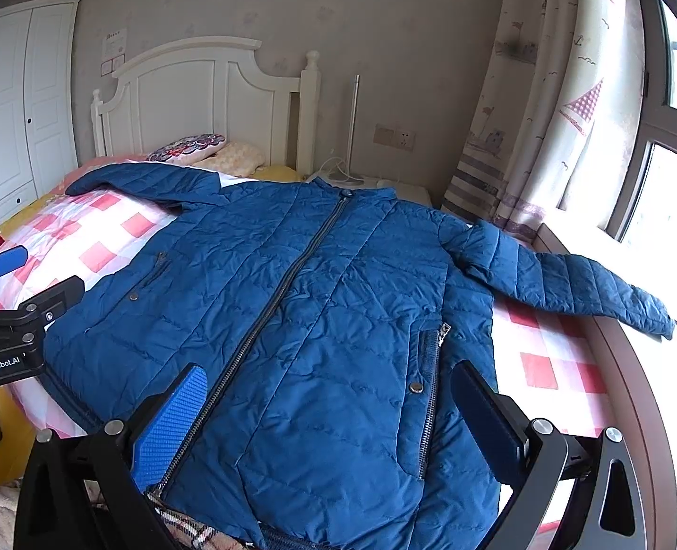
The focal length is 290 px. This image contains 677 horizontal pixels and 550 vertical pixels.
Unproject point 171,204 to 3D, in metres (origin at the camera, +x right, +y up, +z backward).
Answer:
(-0.340, 0.147, -0.517)

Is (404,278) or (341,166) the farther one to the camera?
(341,166)

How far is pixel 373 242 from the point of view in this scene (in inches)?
18.65

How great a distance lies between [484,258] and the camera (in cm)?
42.9

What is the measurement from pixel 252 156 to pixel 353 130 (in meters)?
0.457

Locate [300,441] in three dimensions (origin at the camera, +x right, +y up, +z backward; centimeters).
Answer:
(-3.0, -13.5, -21.0)

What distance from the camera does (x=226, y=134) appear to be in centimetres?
122.0

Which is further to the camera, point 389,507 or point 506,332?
point 506,332

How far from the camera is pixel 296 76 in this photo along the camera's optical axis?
1051mm

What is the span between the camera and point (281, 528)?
14.5 cm

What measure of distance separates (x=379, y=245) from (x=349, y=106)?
93.2cm

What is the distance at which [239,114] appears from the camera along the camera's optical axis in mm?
1158

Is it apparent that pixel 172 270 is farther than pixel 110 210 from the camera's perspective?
No

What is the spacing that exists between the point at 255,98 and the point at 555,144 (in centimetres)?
117.9

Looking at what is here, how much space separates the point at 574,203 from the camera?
0.674 meters

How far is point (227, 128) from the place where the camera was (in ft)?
3.947

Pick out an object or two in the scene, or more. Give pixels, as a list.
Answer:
- plaid fabric (224, 548)
- windowsill (630, 340)

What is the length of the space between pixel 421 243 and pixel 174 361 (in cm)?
41.0
